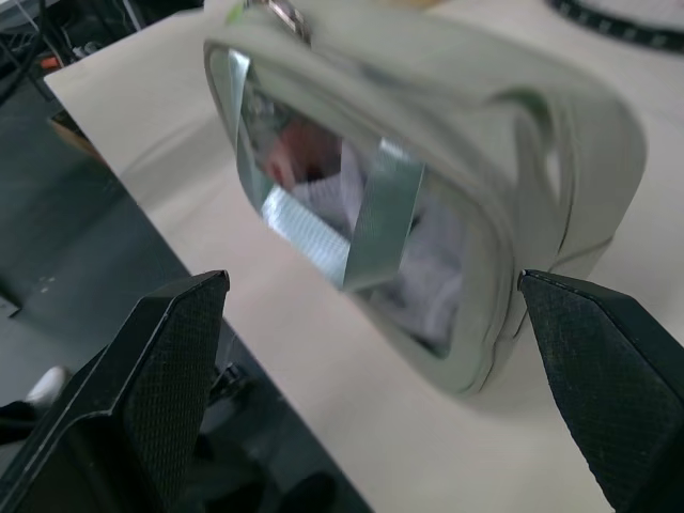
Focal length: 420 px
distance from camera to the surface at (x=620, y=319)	69 mm
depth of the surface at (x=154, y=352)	63 mm
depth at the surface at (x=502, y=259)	133 mm
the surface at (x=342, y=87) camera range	160 mm
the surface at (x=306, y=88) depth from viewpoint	175 mm
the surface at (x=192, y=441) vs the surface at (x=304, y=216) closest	the surface at (x=192, y=441)
